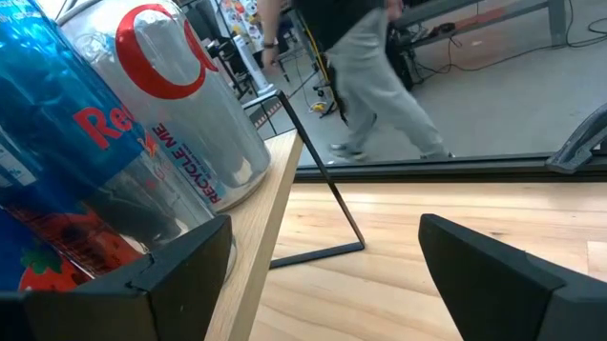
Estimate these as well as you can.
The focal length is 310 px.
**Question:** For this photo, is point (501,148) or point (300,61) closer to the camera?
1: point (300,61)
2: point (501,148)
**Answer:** 2: point (501,148)

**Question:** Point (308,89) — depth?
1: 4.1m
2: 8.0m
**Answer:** 1: 4.1m

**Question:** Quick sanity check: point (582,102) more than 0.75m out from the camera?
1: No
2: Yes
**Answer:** 2: Yes

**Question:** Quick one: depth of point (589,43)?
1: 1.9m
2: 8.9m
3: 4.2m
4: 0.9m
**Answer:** 1: 1.9m

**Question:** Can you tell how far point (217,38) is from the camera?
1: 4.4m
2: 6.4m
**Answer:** 1: 4.4m

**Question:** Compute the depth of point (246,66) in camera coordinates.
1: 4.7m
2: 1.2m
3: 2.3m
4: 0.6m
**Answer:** 1: 4.7m

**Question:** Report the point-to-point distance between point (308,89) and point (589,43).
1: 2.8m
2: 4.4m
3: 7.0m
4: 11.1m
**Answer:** 1: 2.8m

